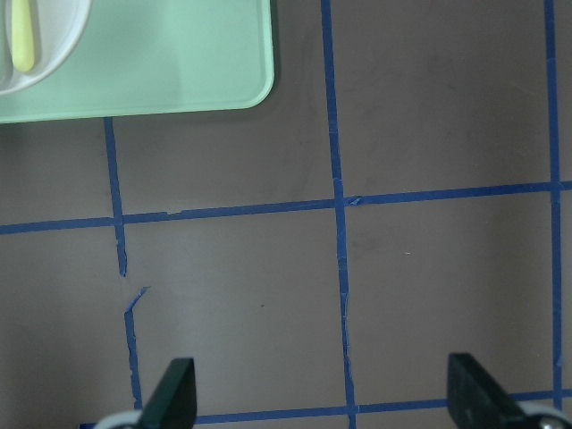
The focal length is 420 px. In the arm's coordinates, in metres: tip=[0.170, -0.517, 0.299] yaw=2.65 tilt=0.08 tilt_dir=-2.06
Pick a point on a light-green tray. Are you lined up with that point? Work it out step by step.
Light-green tray: at (147, 55)
Spot straight below the gripper: (301, 262)
Error right in the picture ≈ -0.158 m
Error up in the picture ≈ 0.226 m
Picture right, in the arm's axes = (cos(yaw), sin(yaw)) = (cos(2.65), sin(2.65)) = (-0.882, 0.472)
Picture up, in the arm's axes = (-sin(yaw), cos(yaw)) = (-0.472, -0.882)
Move = error right · picture right + error up · picture up = -0.158 · (-0.882, 0.472) + 0.226 · (-0.472, -0.882) = (0.033, -0.274) m
New position = tip + move = (0.170, -0.517) + (0.033, -0.274) = (0.203, -0.791) m
Distance to move = √(0.033² + (-0.274)²) = 0.276 m
Lined up (within 0.02 m)? 0.276 ≥ 0.02, so no
